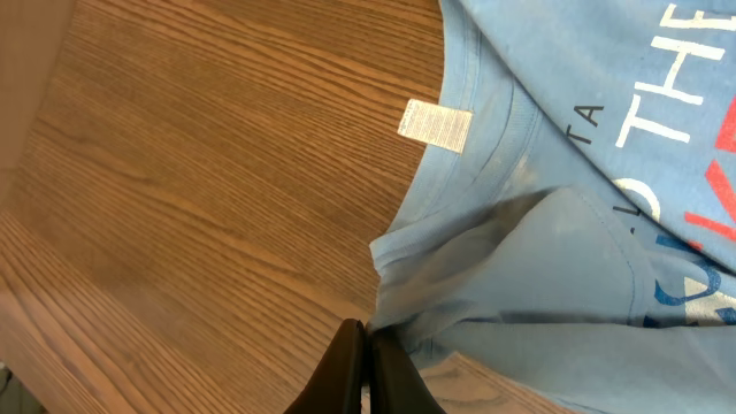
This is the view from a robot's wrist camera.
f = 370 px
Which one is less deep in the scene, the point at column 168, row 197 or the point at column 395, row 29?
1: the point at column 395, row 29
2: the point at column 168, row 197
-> 1
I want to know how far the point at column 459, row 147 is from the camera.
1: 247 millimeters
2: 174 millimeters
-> 1
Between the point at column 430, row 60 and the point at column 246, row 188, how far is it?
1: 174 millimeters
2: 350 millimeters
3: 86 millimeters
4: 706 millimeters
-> 1
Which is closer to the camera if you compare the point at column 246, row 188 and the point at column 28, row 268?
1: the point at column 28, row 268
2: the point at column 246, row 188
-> 2
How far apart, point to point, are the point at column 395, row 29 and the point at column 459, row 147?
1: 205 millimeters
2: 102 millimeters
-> 2
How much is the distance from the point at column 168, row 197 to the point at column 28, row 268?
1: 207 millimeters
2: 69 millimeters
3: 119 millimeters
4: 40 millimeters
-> 1
